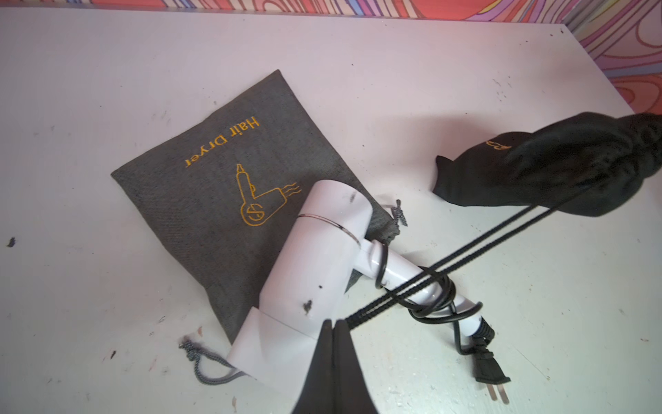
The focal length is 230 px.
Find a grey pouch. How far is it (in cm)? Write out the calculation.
Pixel: (217, 188)
Edge pixels: (177, 259), (333, 148)
Apparent size = sqrt((333 - 177)^2 + (259 - 148)^2) = 191 px
Physical size: about 19.0 cm
Depth = focal length * physical size / apparent size = 230 * 19.0 / 191 = 22.9 cm
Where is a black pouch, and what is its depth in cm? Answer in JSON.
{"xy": [509, 168], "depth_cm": 23.6}
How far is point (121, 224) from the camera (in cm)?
22.6
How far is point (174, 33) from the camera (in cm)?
32.2
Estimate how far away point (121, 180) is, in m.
0.236
